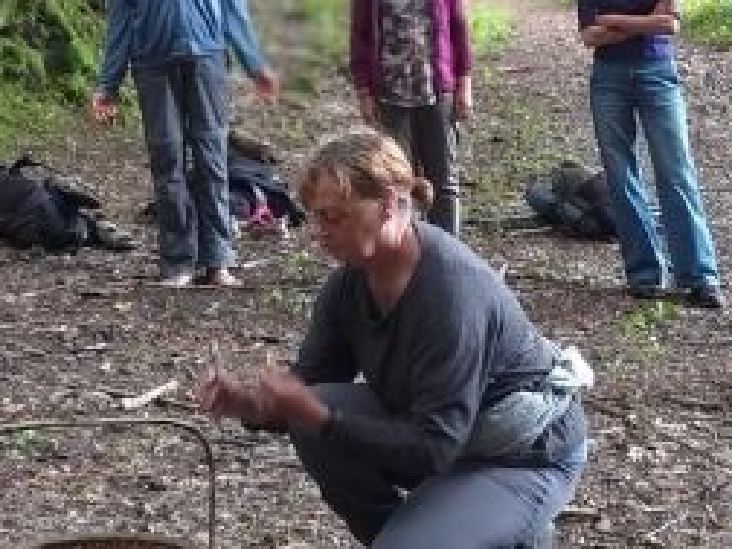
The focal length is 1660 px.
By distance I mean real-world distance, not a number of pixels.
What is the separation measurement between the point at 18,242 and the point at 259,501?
311 cm

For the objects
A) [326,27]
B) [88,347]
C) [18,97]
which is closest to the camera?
[326,27]

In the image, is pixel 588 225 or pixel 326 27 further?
pixel 588 225

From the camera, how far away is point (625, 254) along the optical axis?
701 centimetres

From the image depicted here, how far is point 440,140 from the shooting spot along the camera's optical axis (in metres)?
6.33

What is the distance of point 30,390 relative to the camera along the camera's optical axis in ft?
18.6

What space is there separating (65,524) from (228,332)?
184 cm

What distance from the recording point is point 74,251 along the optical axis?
756cm

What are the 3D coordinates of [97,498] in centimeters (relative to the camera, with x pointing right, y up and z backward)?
(-75, -63, -479)

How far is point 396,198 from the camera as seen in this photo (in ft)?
10.8

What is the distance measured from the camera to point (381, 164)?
3245 millimetres

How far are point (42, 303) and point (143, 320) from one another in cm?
50

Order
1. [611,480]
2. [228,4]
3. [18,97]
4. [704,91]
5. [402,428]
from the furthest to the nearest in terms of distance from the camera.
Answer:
[704,91] → [18,97] → [611,480] → [402,428] → [228,4]

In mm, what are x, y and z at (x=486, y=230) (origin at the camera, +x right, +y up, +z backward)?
(603, 217, -8232)

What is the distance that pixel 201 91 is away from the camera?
6607 mm

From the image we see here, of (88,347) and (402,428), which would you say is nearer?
(402,428)

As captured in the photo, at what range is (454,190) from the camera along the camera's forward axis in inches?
254

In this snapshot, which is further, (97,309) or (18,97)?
(18,97)

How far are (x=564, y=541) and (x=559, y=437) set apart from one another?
2.67 ft

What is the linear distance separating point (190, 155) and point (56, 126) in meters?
2.75

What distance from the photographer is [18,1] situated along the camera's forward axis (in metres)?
9.30

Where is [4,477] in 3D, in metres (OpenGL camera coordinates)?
(-1.03, -0.58, -4.93)

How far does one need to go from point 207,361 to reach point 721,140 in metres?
5.26
